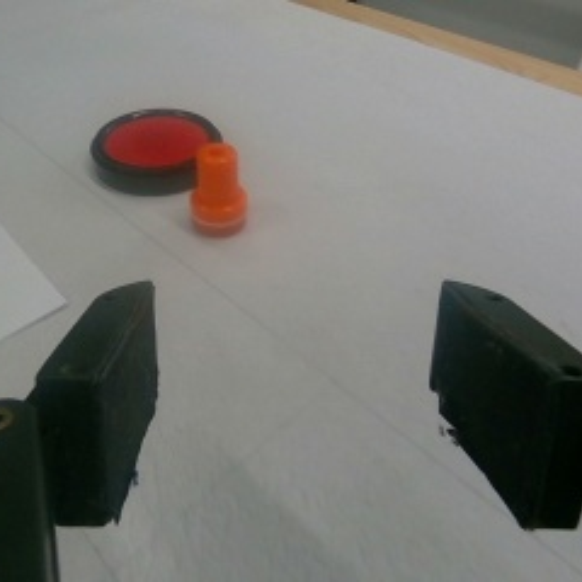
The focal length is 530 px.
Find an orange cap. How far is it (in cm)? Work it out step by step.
Location: (219, 195)
Edge pixels: (219, 144), (219, 234)
Span in the image = 234 - 144 = 90 px
Physical span ~ 3.9 cm
Distance from the camera = focal length * physical span / span in the image = 530 * 3.9 / 90 = 23.0 cm
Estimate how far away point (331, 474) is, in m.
0.162
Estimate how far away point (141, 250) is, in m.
0.236
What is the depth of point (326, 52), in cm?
39.9
